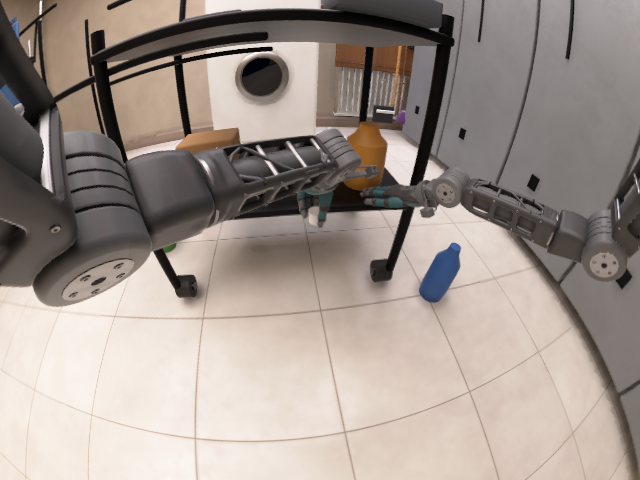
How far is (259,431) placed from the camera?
503 millimetres

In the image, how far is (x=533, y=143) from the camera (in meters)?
0.865

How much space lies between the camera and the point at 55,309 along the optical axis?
2.100 ft

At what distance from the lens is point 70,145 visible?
83mm

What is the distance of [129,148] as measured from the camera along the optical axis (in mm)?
2164

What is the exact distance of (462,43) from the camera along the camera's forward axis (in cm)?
112.8

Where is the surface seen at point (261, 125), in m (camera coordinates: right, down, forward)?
(-0.463, -0.906, 1.743)

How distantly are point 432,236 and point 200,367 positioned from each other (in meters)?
1.161

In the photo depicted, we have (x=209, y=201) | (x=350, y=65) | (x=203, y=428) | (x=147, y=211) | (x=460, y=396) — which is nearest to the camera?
(x=147, y=211)

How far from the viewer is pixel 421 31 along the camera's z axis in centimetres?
34.7

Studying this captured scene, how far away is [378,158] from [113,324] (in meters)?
1.127

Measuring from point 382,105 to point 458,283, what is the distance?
7.099 ft

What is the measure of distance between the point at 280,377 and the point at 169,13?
3.184m

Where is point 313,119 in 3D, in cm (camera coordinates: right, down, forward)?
(-5.2, -96.3, 178.2)

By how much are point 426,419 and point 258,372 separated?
523 mm

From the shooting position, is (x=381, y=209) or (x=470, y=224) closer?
(x=381, y=209)

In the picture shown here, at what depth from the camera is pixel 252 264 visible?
968 millimetres

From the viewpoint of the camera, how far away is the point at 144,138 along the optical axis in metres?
2.176

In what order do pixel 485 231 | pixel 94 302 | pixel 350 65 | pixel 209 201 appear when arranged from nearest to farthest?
pixel 209 201 → pixel 94 302 → pixel 485 231 → pixel 350 65

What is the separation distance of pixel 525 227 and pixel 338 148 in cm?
37.3

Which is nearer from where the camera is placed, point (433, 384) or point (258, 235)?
point (433, 384)

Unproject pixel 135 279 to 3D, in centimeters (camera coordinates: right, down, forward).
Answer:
(-81.7, 17.5, 85.3)

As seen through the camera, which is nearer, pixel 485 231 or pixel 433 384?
pixel 433 384
